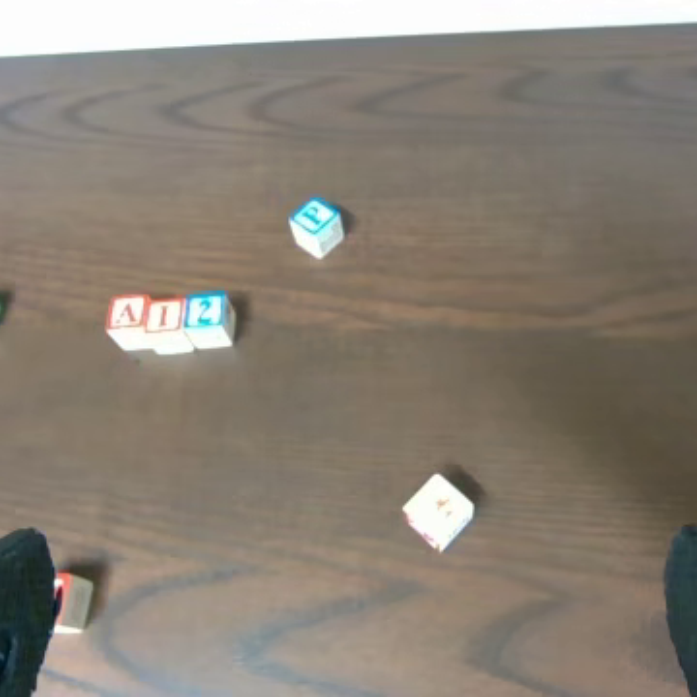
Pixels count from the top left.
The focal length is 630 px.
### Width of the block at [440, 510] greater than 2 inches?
no

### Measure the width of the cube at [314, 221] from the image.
Maybe 1.6 inches.

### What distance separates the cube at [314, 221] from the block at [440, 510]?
Looks like 9.5 inches.

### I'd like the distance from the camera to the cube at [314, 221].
19.2 inches or so.

